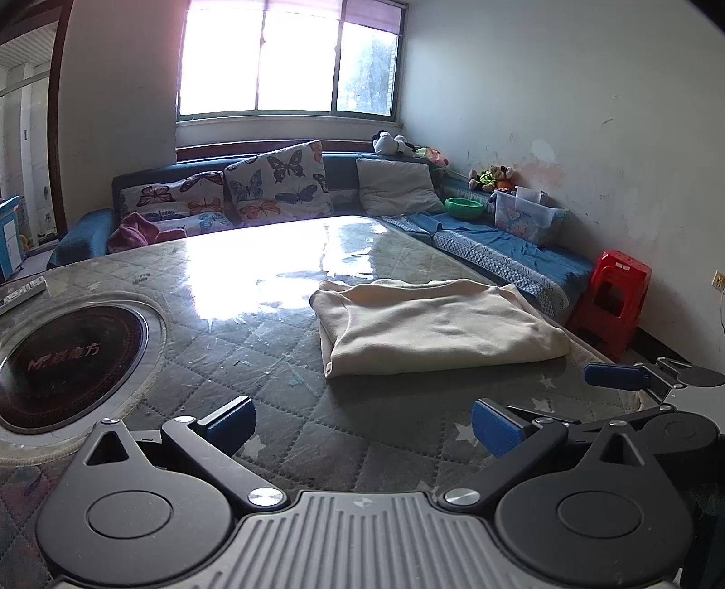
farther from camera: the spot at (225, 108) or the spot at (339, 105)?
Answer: the spot at (339, 105)
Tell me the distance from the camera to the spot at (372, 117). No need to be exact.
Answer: ~2.8 m
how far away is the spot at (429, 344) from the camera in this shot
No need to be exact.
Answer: ~0.3 m
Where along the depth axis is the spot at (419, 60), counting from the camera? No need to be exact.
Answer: ~2.4 m
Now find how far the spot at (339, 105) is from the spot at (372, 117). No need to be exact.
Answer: ~0.3 m
